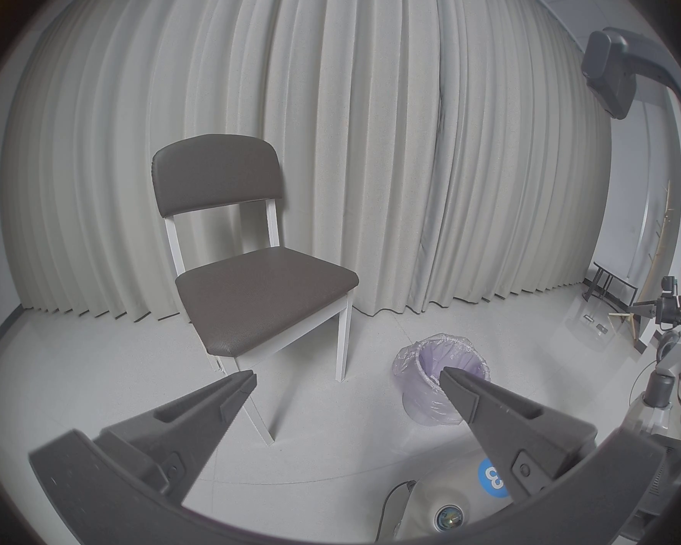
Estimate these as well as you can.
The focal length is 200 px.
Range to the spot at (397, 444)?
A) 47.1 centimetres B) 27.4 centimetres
A
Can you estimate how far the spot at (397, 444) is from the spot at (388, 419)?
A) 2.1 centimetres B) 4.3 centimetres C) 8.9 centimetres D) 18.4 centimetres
C
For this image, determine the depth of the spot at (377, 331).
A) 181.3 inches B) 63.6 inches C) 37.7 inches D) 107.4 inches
C
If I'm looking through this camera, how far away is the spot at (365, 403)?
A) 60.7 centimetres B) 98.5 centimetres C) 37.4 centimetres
A
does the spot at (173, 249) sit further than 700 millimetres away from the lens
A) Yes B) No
B
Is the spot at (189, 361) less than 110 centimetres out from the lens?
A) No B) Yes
B
